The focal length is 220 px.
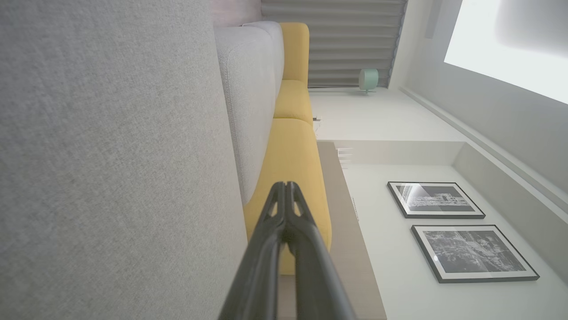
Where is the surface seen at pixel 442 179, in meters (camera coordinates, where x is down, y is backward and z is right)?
(0.095, -2.043, 1.523)

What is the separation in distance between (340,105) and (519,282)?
2.418m

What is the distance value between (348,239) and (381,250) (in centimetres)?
41.4

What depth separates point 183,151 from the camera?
0.240 metres

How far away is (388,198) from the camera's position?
182.7cm

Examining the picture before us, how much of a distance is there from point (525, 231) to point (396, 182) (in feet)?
3.062

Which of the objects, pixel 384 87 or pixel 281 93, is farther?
pixel 384 87

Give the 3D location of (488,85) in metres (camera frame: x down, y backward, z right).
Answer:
(-0.856, -2.102, 2.080)

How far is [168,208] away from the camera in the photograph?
21.4 centimetres

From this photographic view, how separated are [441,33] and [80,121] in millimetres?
3885

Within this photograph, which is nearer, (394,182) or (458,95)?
(394,182)

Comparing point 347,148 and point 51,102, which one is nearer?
point 51,102

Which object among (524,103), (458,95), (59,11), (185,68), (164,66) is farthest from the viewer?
(458,95)

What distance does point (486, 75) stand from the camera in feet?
6.727

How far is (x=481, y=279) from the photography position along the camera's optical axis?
120.0 centimetres

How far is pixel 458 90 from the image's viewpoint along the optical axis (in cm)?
249.5

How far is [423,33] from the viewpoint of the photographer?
318.1 centimetres

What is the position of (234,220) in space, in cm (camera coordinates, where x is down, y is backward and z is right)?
(10.4, -44.2, -10.0)

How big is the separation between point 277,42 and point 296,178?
135.5cm

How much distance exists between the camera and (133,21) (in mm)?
165

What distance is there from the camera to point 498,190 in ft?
5.540

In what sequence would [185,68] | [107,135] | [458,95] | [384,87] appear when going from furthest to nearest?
[384,87], [458,95], [185,68], [107,135]

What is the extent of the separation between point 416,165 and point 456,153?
399mm
